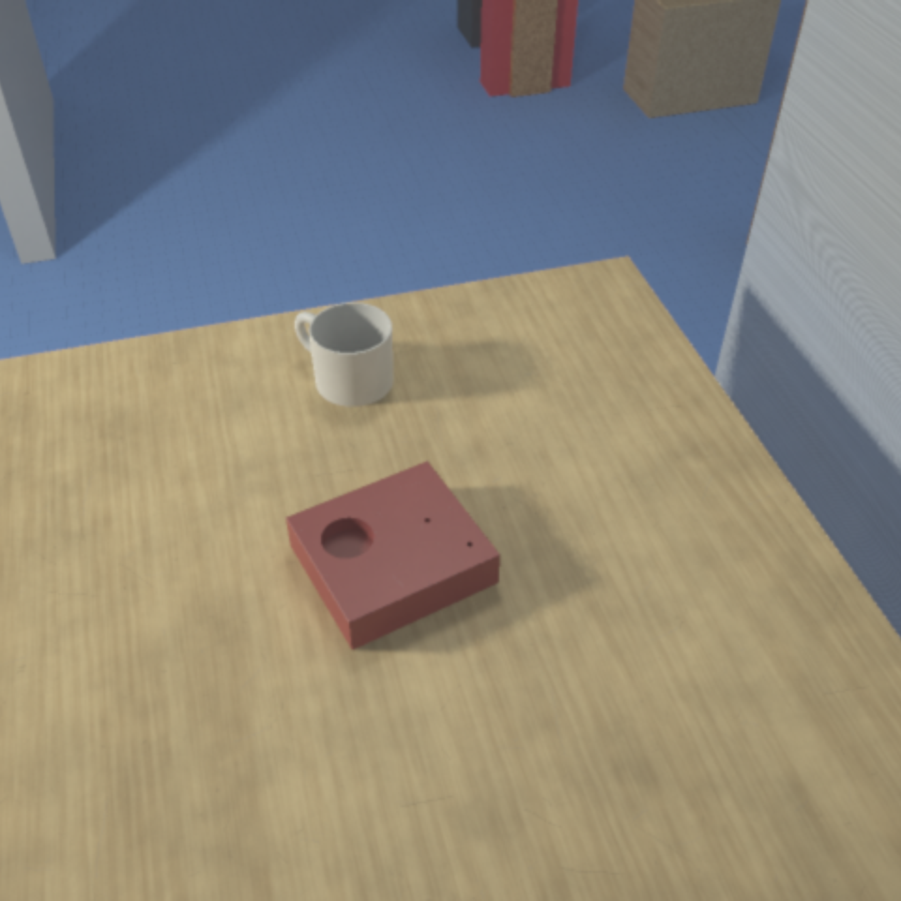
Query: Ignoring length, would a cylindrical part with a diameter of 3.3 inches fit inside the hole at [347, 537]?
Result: No
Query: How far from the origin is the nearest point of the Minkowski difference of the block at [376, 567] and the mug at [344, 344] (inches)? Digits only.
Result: 4.8
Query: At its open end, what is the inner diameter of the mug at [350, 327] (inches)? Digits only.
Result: 2.9
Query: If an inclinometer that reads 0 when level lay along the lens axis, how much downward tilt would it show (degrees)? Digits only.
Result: 45
